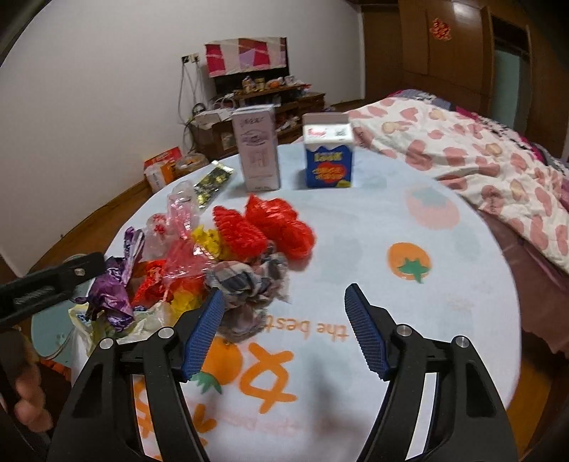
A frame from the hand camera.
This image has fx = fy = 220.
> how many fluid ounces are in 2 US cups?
There are 16 US fluid ounces in 2 US cups.
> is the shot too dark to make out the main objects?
No, it's lit well enough to see the main objects clearly.
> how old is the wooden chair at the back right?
Can't tell from a photo.
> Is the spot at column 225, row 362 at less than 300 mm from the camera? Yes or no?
Yes
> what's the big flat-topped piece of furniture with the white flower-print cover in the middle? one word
Table
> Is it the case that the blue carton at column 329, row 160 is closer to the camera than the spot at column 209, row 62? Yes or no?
Yes
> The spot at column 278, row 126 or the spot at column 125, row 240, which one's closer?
spot at column 125, row 240
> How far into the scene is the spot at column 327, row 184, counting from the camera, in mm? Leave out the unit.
333
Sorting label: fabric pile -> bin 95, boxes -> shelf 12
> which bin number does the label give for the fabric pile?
The label sends the fabric pile to bin 95.
